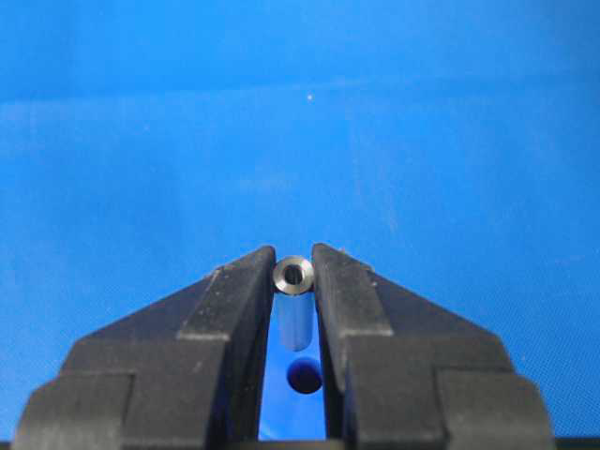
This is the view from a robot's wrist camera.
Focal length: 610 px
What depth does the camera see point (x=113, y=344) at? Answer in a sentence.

Seen from the camera, point (x=113, y=344) lies at a depth of 91 mm.

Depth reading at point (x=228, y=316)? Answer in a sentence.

The estimated depth of point (x=228, y=316) from the camera is 104 mm.

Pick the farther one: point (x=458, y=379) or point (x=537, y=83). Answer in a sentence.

Comparing point (x=537, y=83) and point (x=458, y=379), the more distant object is point (x=537, y=83).

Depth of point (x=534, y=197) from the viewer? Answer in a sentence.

Point (x=534, y=197) sits 303 mm from the camera.

